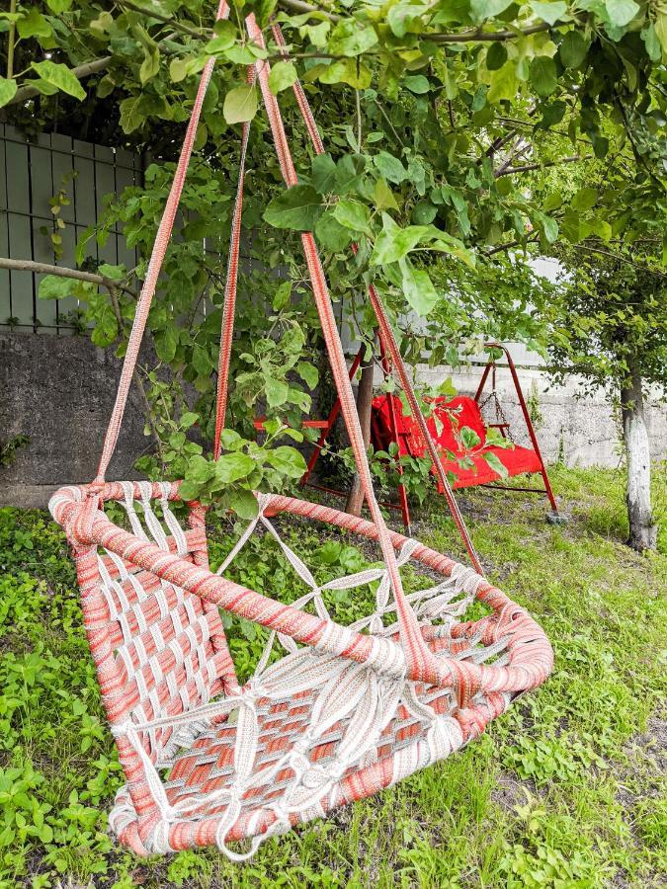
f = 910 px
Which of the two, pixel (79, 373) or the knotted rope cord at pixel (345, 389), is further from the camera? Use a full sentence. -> Of the two, pixel (79, 373) and the knotted rope cord at pixel (345, 389), the farther is pixel (79, 373).
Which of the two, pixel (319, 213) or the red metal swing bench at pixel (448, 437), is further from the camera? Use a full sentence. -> Of the two, pixel (319, 213) and the red metal swing bench at pixel (448, 437), the farther is the red metal swing bench at pixel (448, 437).
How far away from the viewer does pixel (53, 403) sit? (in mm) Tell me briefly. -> The z-distance from the camera to pixel (53, 403) is 4354 millimeters.
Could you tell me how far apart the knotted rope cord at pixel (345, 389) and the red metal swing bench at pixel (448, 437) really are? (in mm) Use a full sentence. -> The distance of the knotted rope cord at pixel (345, 389) from the red metal swing bench at pixel (448, 437) is about 3283 millimeters.
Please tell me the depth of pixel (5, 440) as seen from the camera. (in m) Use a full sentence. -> The estimated depth of pixel (5, 440) from the camera is 4.198 meters.
